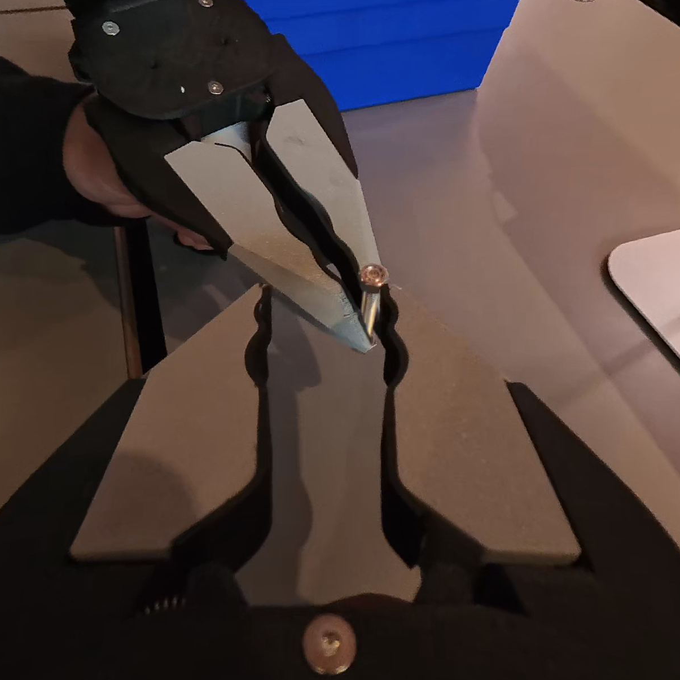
Has the spot at pixel x=510, y=362 got more than 10cm of space between it and the camera? Answer in JSON. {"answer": true}
The spot at pixel x=407, y=181 — depth, in centimetres? Answer in JSON. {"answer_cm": 32.9}
From this vantage point, how far off is the spot at pixel x=587, y=241, in centimetres? Answer in JSON. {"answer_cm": 30.8}
What is the distance between the spot at pixel x=510, y=362 and the spot at pixel x=290, y=141, measured point to point, in centimetres? Answer in JSON. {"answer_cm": 16.2}
distance from camera to the spot at pixel x=665, y=553, in centimetres? Answer in JSON. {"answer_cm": 6.5}
Could you estimate how far the spot at pixel x=13, y=133 is from the camera, in centimetres? Answer in JSON. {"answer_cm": 22.9}
Looking at this photo, what's the depth of the spot at pixel x=672, y=287, in centimetres? Answer in JSON. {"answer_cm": 28.6}
